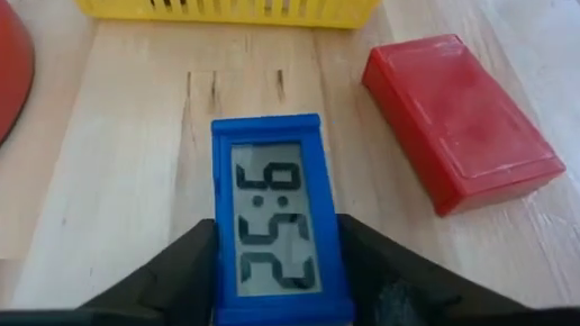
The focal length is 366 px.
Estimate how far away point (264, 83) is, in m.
0.139
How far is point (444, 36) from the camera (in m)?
0.126
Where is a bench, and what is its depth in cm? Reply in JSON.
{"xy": [132, 175], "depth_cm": 12.1}
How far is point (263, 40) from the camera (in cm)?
15.0
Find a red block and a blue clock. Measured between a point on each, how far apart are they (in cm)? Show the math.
Red block: at (459, 119), depth ≈ 10.9 cm
Blue clock: at (279, 219), depth ≈ 10.0 cm
Offset in the image plane ≈ 6.2 cm
Depth offset = 10.9 − 10.0 = 0.9 cm
Total distance = √(offset in the image plane² + depth offset²) = √(6.2² + 0.9²) = 6.3 cm
